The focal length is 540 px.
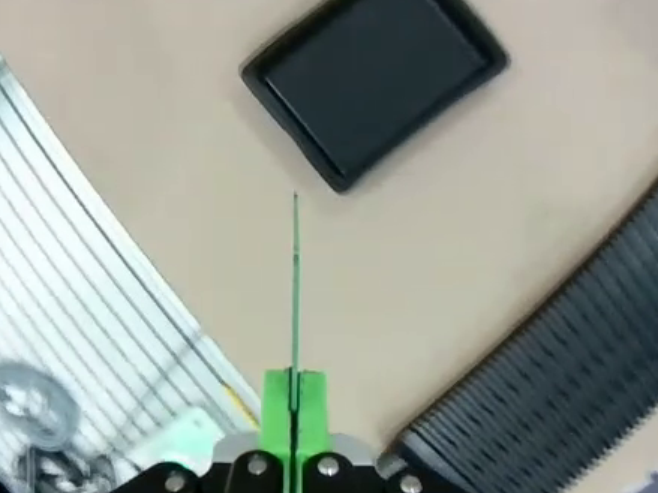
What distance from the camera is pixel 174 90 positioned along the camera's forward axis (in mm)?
469

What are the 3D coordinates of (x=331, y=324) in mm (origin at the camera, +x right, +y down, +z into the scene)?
(3, 73, 500)

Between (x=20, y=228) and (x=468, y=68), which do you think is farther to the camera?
(x=20, y=228)

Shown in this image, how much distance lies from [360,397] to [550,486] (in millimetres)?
231

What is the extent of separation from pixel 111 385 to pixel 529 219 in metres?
0.565

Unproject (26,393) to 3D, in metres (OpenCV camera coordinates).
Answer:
(-0.443, 0.217, 0.680)

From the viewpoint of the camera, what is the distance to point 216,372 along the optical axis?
2.137 ft

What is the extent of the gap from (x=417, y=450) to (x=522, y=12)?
424mm

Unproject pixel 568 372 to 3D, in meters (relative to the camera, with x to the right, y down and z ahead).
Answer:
(0.232, 0.119, 0.472)

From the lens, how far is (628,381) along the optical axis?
1.543 ft

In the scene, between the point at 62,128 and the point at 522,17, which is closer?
the point at 522,17

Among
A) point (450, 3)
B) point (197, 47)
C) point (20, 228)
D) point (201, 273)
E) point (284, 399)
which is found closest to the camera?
point (284, 399)

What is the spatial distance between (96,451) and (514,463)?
0.574 m

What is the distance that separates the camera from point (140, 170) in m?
0.483

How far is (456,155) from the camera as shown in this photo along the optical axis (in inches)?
18.37

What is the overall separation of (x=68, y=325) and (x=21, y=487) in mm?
334

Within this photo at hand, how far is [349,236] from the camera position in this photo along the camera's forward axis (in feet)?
1.590

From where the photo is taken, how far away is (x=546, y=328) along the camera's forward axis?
467 millimetres

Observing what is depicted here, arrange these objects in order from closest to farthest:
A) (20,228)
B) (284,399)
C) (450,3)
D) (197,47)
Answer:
(284,399), (450,3), (197,47), (20,228)

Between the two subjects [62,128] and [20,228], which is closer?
[62,128]

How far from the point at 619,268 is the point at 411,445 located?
0.854ft

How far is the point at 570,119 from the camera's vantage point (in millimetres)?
454

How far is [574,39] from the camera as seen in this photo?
44.0 cm
